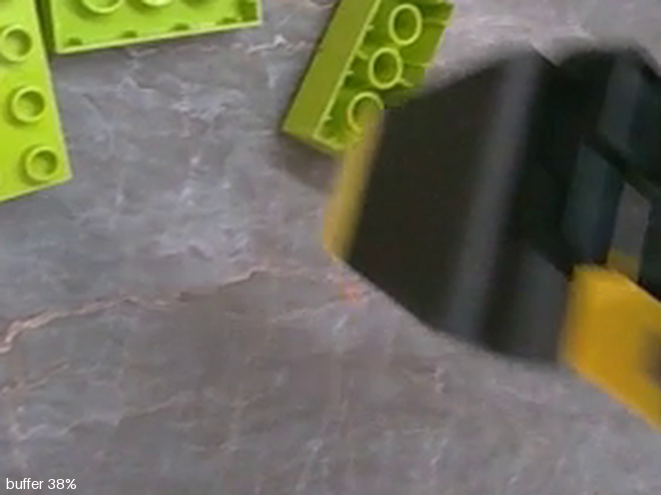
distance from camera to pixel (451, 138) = 0.196 metres
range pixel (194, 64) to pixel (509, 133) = 0.140 metres
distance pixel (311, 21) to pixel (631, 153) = 0.160 metres
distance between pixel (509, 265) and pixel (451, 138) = 0.028 metres
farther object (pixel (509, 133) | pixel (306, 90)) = Pixel (306, 90)
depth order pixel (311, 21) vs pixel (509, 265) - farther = Pixel (311, 21)
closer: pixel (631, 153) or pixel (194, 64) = Pixel (631, 153)
